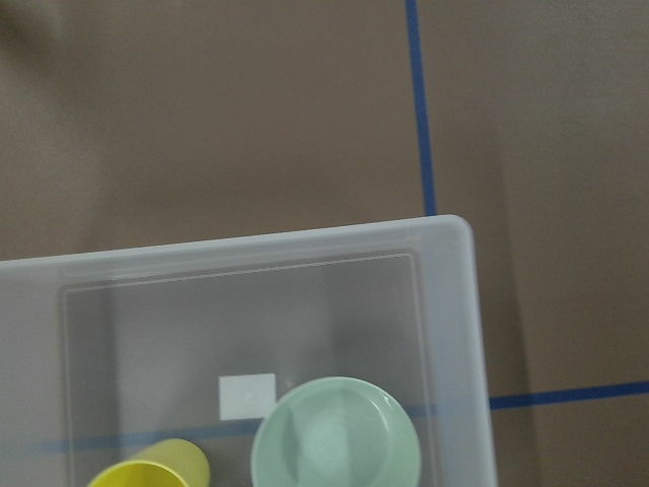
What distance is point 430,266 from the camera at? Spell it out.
Thirty-nine centimetres

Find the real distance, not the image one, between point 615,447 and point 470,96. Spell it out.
Thirty-one centimetres

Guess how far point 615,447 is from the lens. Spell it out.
Thirty-eight centimetres

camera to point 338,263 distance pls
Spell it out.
Thirty-nine centimetres

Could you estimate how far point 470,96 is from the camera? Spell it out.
Forty centimetres

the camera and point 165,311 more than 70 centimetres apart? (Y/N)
N

